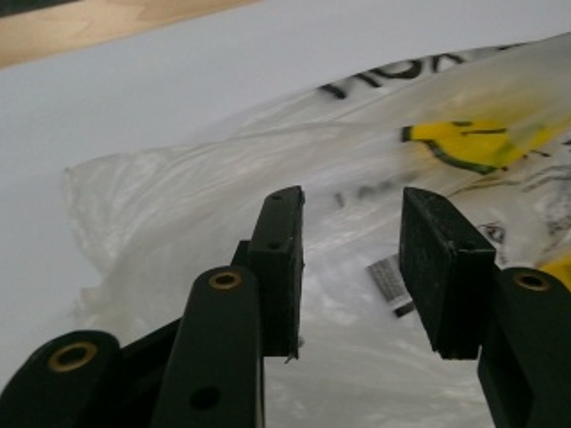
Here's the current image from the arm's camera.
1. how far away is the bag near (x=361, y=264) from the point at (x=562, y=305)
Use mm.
about 120 millimetres
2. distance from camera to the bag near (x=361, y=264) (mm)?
about 182 millimetres
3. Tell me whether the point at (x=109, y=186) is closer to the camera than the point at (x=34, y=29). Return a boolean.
true
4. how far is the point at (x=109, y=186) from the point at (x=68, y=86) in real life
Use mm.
about 61 millimetres
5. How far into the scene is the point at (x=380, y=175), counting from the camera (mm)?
about 198 millimetres
